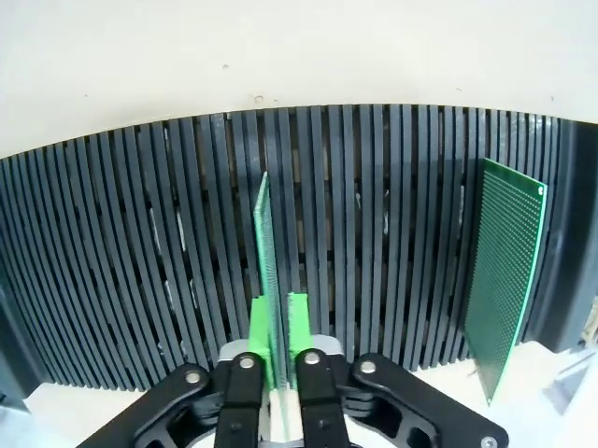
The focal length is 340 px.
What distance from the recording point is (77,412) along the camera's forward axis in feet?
0.790

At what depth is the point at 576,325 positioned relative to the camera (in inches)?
7.63

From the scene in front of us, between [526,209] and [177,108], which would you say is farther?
[177,108]

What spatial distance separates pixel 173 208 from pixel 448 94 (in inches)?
6.79

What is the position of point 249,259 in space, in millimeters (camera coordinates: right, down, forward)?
(-27, 15, 180)

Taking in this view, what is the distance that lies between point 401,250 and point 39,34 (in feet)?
0.881

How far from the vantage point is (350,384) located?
0.095 meters

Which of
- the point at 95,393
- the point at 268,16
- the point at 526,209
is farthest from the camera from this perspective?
the point at 95,393

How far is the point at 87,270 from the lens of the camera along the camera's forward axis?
17.5cm

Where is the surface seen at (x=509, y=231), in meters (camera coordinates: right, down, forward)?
(0.101, -0.001, 0.143)

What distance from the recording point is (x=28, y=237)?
164mm

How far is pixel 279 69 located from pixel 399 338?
17.8cm

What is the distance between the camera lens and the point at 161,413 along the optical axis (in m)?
0.080

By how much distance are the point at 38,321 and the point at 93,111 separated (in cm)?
15.0

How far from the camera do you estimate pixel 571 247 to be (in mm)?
186

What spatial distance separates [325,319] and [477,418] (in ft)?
0.419

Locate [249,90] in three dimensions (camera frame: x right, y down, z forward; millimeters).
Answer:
(-28, -78, 172)

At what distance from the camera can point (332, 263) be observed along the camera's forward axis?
7.38 inches

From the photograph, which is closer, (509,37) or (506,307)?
(506,307)

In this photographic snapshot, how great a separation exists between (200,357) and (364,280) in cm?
11.4

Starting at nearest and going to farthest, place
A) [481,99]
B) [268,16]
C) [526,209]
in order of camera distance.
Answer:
[526,209]
[268,16]
[481,99]

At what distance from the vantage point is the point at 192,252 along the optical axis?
17.7cm
